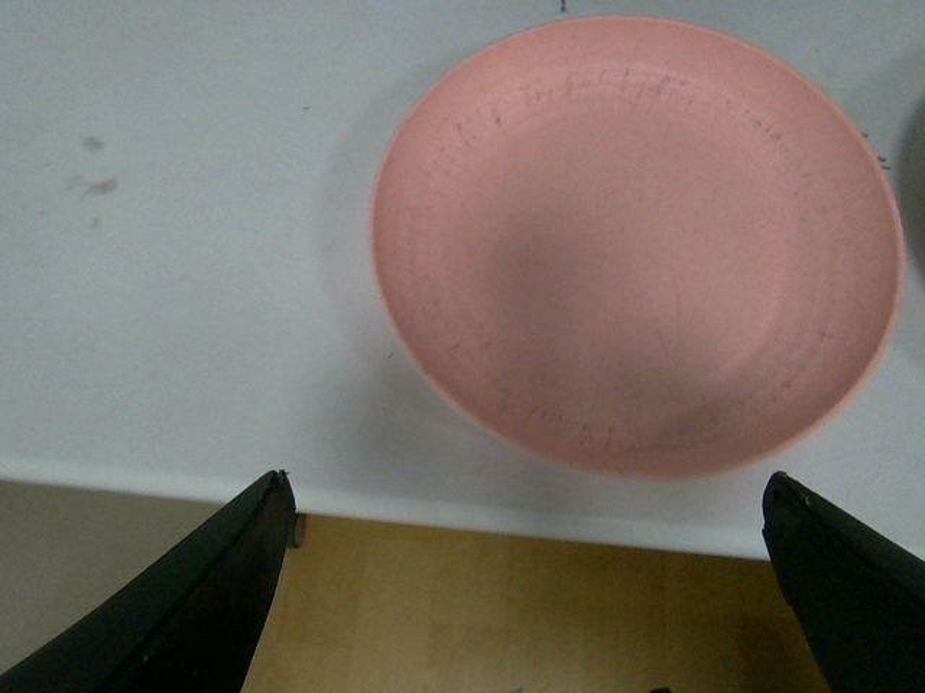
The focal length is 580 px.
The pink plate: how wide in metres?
About 0.220 m.
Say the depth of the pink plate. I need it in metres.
About 0.273 m.
